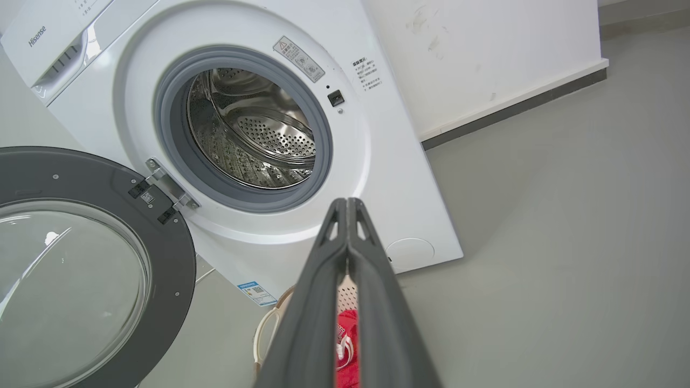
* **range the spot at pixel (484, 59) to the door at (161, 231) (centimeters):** 106.7
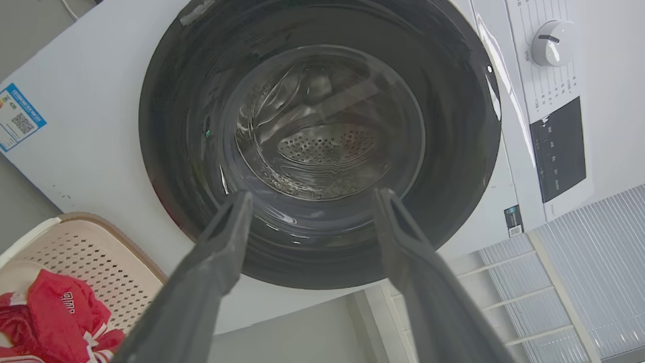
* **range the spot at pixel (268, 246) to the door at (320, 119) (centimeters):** 22.9
